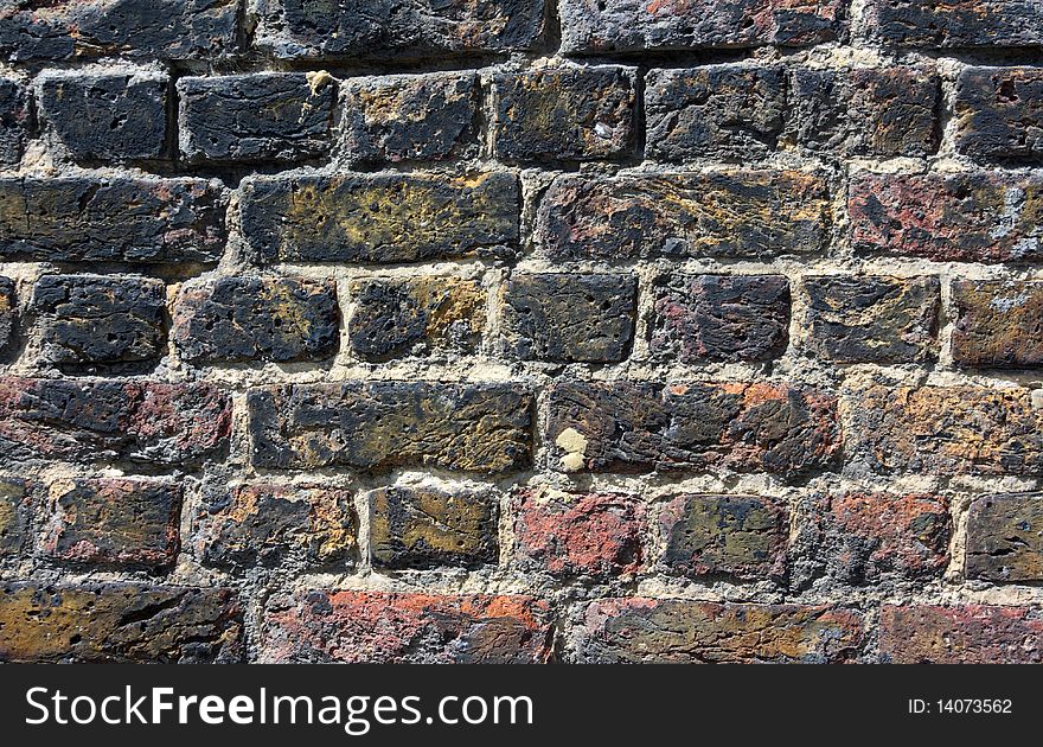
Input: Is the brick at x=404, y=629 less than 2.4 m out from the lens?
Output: yep
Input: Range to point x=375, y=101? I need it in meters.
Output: around 1.030 m
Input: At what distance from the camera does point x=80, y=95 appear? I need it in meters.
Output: around 1.041 m
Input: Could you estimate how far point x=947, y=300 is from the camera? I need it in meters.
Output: around 0.999 m
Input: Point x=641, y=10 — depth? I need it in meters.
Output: around 1.010 m
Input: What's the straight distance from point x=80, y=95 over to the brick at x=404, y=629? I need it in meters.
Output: around 0.480 m
